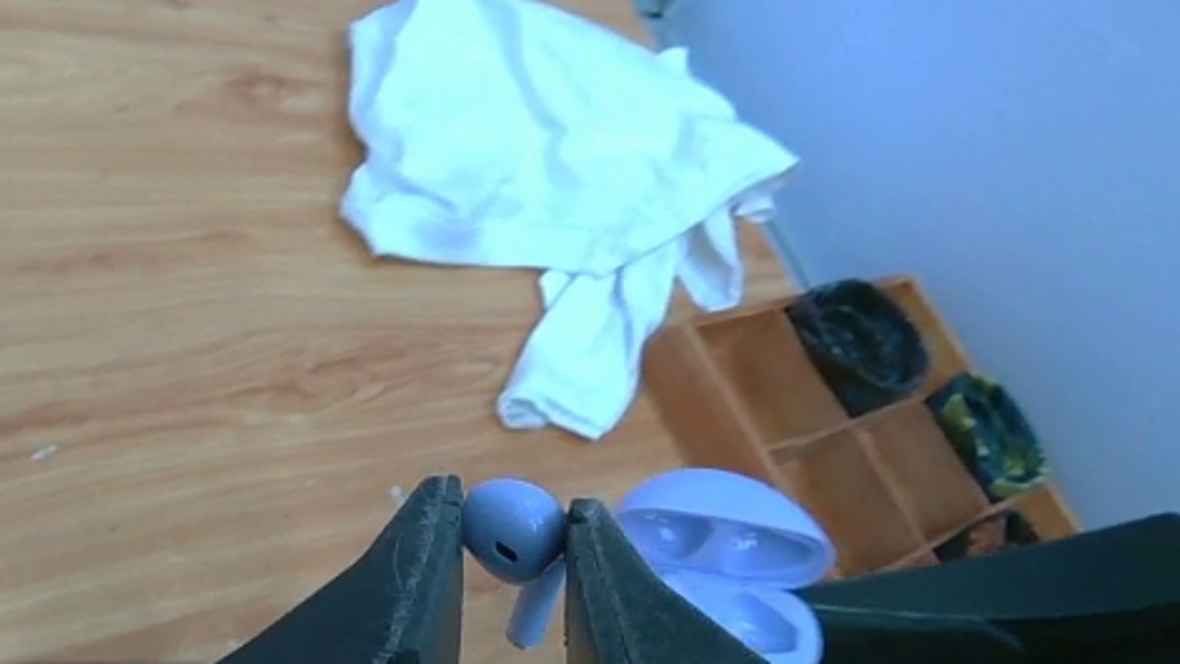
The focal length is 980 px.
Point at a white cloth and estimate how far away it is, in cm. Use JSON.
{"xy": [534, 141], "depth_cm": 58.9}
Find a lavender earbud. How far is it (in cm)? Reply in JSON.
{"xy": [512, 522], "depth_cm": 14.0}
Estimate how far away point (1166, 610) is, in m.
0.20
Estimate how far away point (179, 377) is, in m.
0.43
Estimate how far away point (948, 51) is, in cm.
69.9
